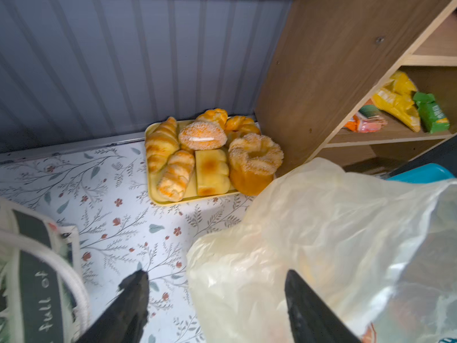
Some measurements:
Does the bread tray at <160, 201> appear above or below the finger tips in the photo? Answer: In the photo, the bread tray at <160, 201> is above the finger tips.
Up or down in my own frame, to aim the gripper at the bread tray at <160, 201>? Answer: In the gripper's own frame, pointing straight at the bread tray at <160, 201> requires the gripper to move down.
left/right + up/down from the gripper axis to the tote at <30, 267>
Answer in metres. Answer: Aligning the claw with the tote at <30, 267> in the gripper's own frame takes 0.225 metres to the left and 0.115 metres down.
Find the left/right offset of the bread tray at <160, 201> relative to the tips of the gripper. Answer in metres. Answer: For the bread tray at <160, 201>: 0.115 metres to the left.
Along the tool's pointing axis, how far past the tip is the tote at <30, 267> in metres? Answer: Still 0.102 metres.
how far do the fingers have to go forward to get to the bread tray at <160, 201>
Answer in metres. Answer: About 0.286 metres along the axis.
